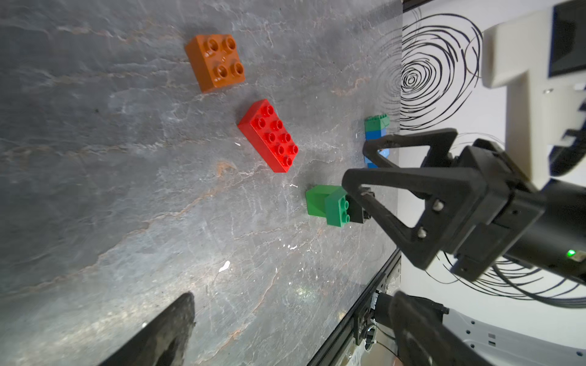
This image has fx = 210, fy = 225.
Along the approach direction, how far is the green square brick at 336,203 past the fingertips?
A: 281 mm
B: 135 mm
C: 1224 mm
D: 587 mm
B

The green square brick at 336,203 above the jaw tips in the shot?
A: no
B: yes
B

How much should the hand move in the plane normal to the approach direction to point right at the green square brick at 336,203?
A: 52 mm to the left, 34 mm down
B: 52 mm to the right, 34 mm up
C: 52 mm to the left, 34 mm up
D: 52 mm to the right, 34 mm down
D

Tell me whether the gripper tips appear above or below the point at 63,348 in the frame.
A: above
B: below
A

